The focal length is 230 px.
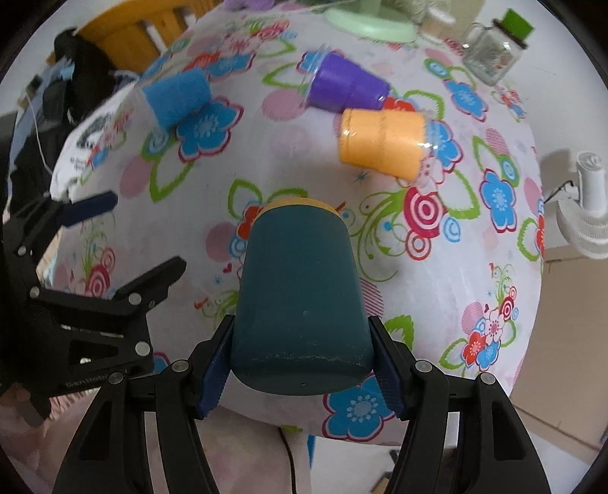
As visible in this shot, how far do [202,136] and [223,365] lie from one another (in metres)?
0.246

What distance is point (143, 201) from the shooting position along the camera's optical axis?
0.719 feet

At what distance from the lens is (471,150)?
21.9 cm

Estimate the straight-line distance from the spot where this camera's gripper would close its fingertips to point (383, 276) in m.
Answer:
0.111

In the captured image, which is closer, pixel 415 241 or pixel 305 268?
pixel 305 268

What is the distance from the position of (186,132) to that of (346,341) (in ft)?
0.917

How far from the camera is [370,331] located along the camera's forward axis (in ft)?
0.326

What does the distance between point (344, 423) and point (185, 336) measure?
185 millimetres

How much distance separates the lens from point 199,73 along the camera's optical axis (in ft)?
0.590

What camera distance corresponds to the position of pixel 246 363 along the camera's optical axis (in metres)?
0.082

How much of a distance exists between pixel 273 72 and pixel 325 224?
255 mm

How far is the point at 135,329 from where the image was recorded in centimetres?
8.7

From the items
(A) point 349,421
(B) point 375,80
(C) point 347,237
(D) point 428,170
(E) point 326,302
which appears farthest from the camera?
(D) point 428,170

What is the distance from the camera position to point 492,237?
0.686ft

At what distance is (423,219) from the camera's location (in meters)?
0.212

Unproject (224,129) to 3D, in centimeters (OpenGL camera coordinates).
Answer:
(-8.8, 14.8, -22.5)

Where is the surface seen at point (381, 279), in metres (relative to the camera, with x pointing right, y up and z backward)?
(0.074, -0.018, -0.208)

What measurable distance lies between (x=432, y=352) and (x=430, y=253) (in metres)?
0.102

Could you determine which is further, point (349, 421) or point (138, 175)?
point (138, 175)

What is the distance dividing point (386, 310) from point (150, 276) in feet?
0.632

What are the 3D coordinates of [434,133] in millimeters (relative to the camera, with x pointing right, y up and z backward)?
(108, 103, -148)

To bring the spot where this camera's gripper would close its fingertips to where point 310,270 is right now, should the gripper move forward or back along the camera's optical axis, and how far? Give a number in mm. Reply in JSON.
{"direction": "back", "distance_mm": 27}

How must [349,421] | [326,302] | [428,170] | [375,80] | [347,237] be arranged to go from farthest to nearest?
[428,170] → [349,421] → [375,80] → [347,237] → [326,302]

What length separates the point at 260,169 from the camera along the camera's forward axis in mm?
219

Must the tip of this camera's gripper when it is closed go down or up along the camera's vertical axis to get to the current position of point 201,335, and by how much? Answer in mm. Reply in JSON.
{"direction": "down", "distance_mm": 37}

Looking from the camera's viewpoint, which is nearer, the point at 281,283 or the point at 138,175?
the point at 281,283

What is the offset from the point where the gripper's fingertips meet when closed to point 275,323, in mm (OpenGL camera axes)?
(-11, 12, 44)
